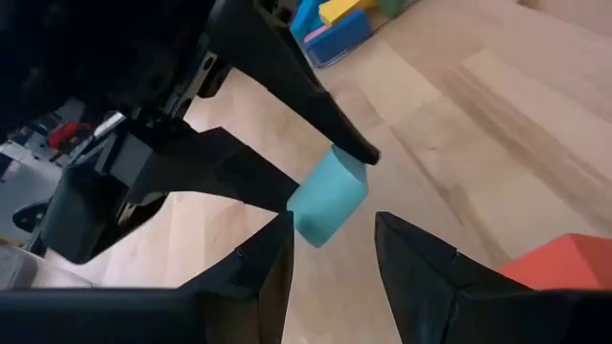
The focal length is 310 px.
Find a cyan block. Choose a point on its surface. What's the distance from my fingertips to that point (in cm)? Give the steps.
Where the fingertips would meet: pixel (337, 229), depth ≈ 11.0 cm
Cyan block: pixel (328, 197), depth ≈ 11.0 cm
Ahead = object depth − fingertip depth = 11.0 − 11.0 = 0.0 cm
Right of the fingertips ≈ -0.3 cm
Down from the fingertips ≈ -1.1 cm
Distance = √(ahead² + right² + down²) = √(0.0² + (-0.3)² + (-1.1)²) = 1.1 cm
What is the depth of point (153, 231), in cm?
33.5
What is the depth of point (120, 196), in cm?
13.5
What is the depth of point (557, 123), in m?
0.18
